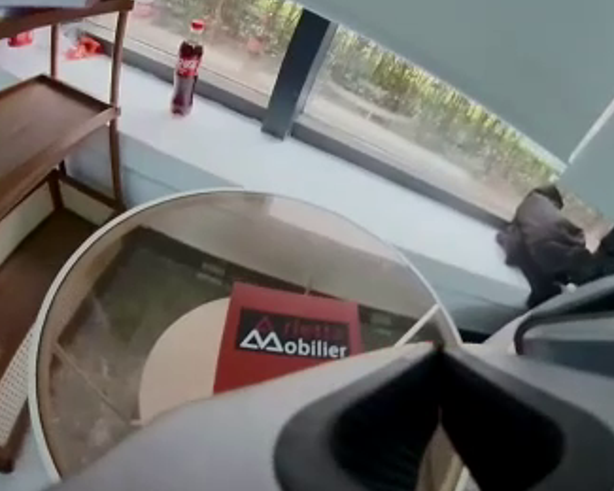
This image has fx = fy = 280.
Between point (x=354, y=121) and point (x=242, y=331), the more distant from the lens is point (x=354, y=121).
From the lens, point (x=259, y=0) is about 714 millimeters away.
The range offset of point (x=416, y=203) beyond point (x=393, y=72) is 124 millimeters.
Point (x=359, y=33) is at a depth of 553 millimeters.
